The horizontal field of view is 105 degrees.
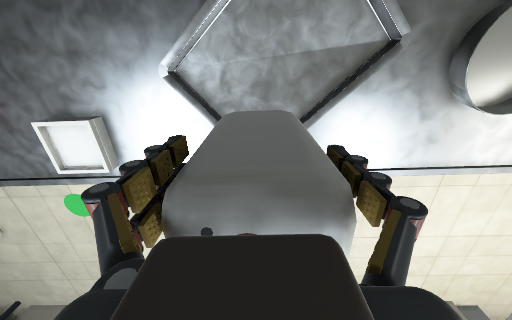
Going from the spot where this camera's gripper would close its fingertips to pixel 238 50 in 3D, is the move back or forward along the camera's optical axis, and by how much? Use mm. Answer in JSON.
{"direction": "forward", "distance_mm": 349}

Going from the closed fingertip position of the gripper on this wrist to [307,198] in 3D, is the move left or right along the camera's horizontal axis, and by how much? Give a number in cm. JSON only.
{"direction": "right", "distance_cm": 2.4}

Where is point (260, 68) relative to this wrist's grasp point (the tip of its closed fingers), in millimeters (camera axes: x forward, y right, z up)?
(367, 11, 250)

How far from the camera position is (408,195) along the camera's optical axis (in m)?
1.76

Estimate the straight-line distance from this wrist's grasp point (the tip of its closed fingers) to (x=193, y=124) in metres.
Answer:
0.49

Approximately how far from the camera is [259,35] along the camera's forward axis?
502 millimetres

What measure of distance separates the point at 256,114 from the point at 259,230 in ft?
0.55

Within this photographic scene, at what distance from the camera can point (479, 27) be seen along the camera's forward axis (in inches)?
18.43

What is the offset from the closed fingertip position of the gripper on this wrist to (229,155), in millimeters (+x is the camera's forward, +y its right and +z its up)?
(-42, -19, 2)

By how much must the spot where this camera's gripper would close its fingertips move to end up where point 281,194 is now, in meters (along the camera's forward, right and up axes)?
(-0.070, 0.011, -0.018)

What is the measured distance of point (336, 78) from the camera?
1.784 feet

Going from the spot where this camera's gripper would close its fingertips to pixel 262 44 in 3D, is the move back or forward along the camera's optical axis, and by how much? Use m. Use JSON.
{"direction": "forward", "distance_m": 0.342}

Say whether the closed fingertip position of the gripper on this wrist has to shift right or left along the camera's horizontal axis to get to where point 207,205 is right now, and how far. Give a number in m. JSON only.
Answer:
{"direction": "left", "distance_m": 0.026}

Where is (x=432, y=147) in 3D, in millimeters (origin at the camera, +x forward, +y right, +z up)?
(632, 570, 40)

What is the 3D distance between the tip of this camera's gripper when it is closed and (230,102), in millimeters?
447

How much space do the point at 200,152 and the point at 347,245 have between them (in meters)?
0.11

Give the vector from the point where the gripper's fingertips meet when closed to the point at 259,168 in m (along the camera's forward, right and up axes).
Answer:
(-0.059, 0.001, -0.005)

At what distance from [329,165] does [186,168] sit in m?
0.09

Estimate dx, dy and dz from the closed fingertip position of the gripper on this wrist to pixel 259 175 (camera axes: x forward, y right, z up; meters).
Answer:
(-0.063, 0.001, -0.009)

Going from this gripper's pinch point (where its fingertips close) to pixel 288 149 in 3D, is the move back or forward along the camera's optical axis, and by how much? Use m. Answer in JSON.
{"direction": "back", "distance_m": 0.037}
